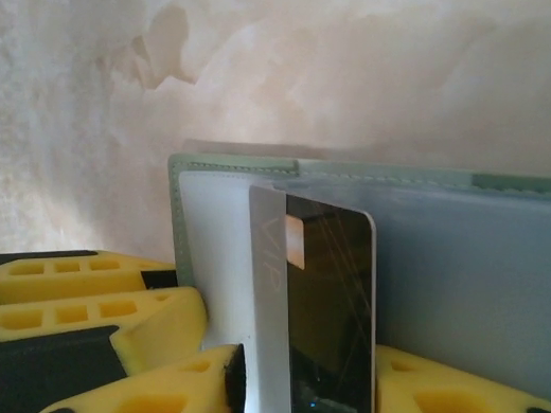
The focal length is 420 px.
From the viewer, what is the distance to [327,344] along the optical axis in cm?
9.0

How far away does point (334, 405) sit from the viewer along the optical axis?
0.301 ft

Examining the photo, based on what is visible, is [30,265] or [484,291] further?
[30,265]

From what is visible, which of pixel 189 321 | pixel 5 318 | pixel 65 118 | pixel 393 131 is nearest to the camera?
pixel 393 131

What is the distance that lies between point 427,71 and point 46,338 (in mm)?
107

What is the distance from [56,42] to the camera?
0.739ft

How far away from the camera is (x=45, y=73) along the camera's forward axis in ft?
0.799

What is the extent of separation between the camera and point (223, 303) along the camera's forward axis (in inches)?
5.31

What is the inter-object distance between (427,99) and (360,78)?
17mm

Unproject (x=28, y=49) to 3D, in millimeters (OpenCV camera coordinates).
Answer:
(-149, -95, 259)

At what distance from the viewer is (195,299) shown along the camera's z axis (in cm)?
13.8

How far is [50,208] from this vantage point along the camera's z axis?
270 mm

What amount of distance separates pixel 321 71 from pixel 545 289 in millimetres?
68

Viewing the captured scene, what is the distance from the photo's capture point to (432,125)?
0.083 meters

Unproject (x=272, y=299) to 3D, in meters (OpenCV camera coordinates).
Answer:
(-0.001, 0.024, 0.109)

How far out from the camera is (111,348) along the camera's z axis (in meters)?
0.106

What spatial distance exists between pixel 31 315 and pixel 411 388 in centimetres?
10.1

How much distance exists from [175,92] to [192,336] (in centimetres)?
8.4

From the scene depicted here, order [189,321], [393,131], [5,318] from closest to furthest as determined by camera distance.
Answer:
1. [393,131]
2. [5,318]
3. [189,321]

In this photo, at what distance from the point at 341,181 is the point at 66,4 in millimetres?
186

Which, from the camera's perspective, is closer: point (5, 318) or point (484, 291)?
point (484, 291)

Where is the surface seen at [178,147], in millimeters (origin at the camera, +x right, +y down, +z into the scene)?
(-35, -21, 153)
